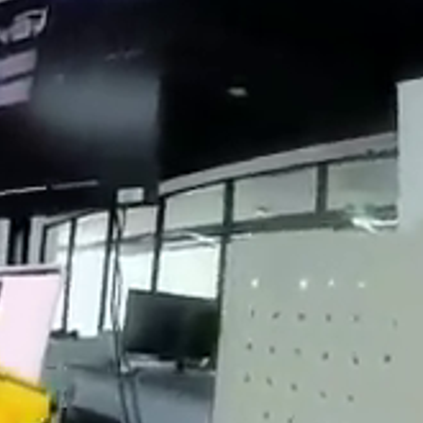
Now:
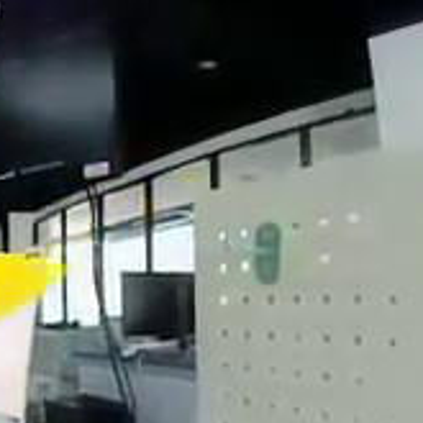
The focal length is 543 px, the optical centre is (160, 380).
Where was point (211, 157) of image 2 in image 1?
[228, 182]
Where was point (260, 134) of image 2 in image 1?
[280, 165]
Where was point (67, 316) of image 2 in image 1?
[66, 325]
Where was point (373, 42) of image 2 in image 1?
[402, 87]
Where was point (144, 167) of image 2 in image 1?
[164, 186]
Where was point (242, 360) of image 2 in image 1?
[261, 404]
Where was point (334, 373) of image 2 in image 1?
out of view
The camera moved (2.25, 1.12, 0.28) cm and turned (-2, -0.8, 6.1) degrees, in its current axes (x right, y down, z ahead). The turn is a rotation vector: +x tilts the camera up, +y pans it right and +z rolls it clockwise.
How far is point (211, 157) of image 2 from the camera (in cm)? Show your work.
Match in image 1: (228, 182)
Lens distortion: too large to triangulate
Depth by eye ≈ 461.1 cm
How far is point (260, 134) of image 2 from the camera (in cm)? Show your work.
Match in image 1: (280, 165)
Lens distortion: too large to triangulate
Depth by eye ≈ 409.5 cm
